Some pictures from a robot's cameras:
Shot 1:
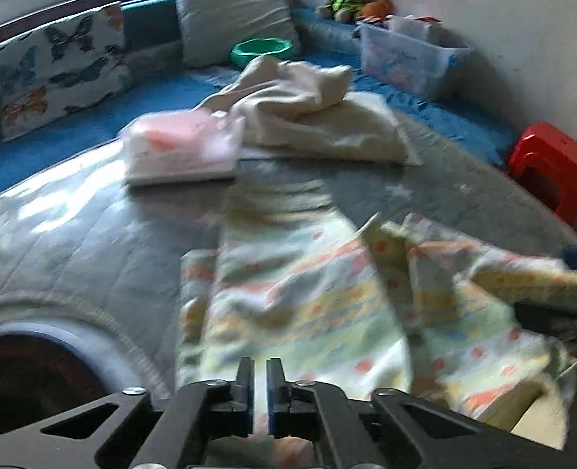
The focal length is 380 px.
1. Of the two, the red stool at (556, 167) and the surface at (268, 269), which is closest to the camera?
The surface at (268, 269) sits closer.
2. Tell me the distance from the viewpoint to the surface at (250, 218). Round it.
Close to 0.34 m.
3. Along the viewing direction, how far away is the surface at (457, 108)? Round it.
Its depth is about 1.37 m.
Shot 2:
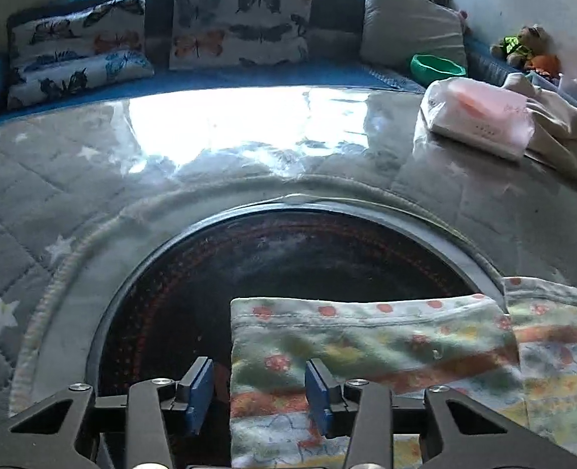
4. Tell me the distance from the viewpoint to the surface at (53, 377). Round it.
The camera is 0.15 m from the surface at (53, 377).
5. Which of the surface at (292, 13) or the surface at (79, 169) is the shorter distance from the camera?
The closer one is the surface at (79, 169).
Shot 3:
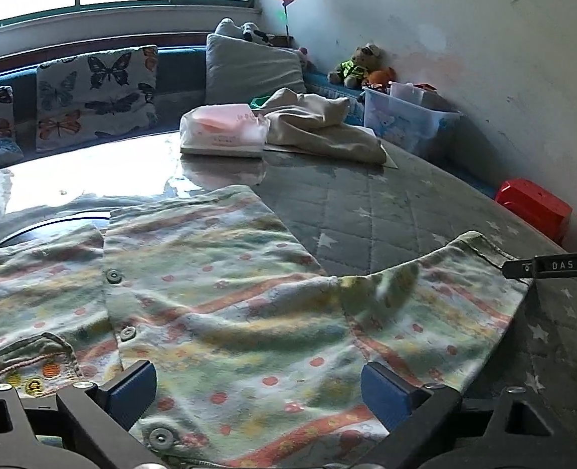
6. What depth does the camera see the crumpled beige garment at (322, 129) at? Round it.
Roughly 0.62 m from the viewpoint.
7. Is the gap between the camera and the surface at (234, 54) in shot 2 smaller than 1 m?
No.
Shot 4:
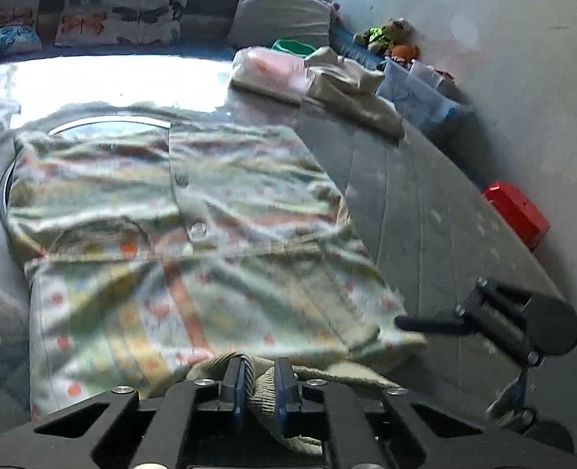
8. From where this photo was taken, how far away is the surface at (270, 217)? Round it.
That's 0.35 m.
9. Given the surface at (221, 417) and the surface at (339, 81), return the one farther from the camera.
The surface at (339, 81).
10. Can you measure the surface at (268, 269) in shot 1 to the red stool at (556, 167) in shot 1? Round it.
Somewhere around 1.19 m.
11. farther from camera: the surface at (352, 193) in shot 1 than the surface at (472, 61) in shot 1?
No.
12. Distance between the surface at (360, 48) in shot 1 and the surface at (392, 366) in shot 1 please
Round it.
roughly 1.69 m
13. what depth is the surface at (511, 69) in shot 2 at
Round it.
About 1.50 m.
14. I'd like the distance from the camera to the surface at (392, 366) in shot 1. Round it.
The camera is 0.18 m from the surface at (392, 366) in shot 1.
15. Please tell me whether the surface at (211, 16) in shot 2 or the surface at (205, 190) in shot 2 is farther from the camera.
The surface at (211, 16) in shot 2 is deeper.
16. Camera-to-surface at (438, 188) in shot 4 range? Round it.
The camera is 0.57 m from the surface at (438, 188) in shot 4.
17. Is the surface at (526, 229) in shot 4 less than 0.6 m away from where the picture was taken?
No.
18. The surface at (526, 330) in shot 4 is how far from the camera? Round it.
Roughly 0.21 m.
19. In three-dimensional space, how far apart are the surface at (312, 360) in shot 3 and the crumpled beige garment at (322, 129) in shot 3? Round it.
It comes to 0.47 m.
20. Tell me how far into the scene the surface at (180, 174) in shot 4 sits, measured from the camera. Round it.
About 0.35 m from the camera.
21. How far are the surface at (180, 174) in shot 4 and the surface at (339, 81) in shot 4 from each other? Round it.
They're about 0.42 m apart.
